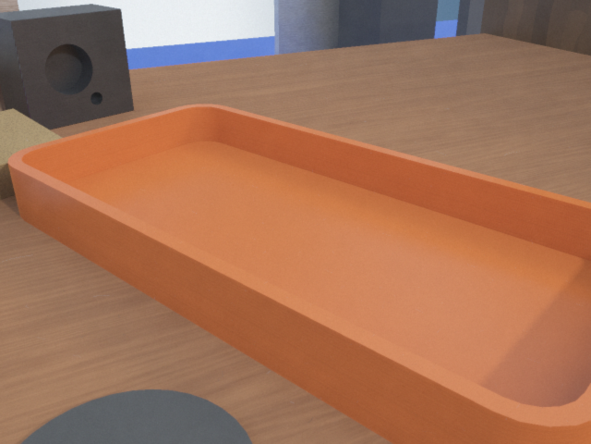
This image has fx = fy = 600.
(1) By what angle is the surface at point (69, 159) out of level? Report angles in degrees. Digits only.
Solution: 90
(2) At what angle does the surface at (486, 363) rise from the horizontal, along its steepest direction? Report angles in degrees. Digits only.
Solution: 0
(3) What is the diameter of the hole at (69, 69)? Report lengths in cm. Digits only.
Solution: 4.9
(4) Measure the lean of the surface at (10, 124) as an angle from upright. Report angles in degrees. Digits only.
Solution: 82
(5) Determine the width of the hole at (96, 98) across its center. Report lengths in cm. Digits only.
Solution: 1.3
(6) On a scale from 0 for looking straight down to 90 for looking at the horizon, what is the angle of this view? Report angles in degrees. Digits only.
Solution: 63
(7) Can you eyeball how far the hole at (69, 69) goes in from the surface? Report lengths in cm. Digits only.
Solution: 2.3
